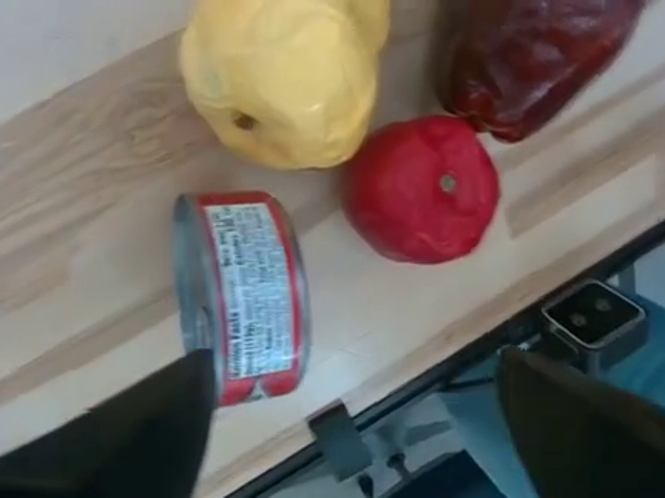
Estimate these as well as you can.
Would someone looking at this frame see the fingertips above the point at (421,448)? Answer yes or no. Yes
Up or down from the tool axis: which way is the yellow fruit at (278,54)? Up
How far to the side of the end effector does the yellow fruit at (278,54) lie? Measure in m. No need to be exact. 0.02 metres to the left
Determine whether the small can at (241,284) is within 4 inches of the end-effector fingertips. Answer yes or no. Yes
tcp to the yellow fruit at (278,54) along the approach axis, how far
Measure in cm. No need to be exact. 6 centimetres
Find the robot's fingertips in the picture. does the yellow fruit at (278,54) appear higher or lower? Higher
